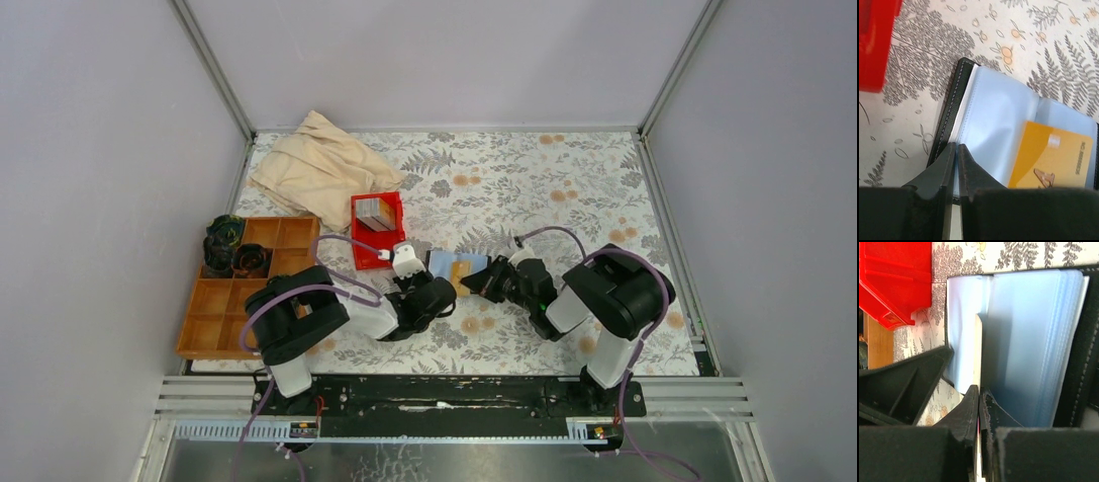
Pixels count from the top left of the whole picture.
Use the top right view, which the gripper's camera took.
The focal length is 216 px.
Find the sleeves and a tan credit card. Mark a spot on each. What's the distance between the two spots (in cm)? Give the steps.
Sleeves: pixel (992, 110), depth ≈ 16.2 cm
Tan credit card: pixel (1053, 152), depth ≈ 16.2 cm
Gap across the image ≈ 5.6 cm
Depth gap = 16.2 - 16.2 = 0.0 cm
Straight-line distance = √(gap across the image² + depth gap²) = √(5.6² + 0.0²) = 5.6 cm
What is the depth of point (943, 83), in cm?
16.1
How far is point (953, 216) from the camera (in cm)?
14.7
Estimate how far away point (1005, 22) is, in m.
0.195
